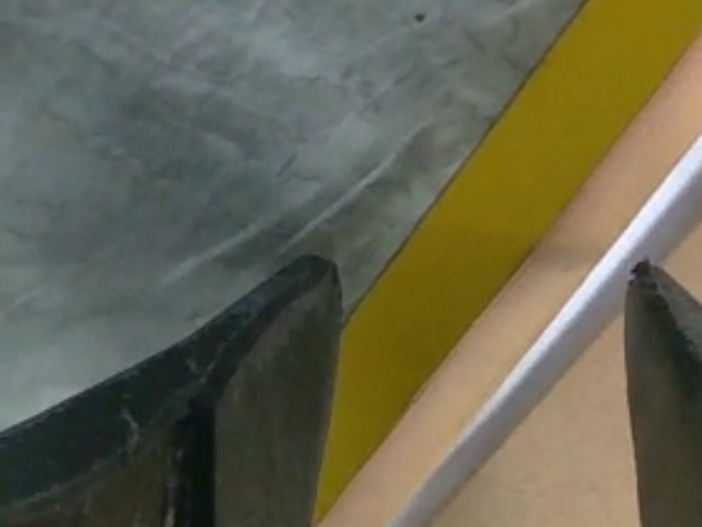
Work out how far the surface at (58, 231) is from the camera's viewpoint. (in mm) Around 136 mm.
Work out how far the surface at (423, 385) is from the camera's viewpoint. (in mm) Around 159 mm.
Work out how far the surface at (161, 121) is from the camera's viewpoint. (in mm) Around 132 mm.
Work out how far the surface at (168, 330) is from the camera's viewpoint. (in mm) Around 154 mm.
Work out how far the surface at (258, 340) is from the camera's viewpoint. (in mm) Around 112 mm.
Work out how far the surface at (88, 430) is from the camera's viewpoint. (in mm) Around 92 mm.
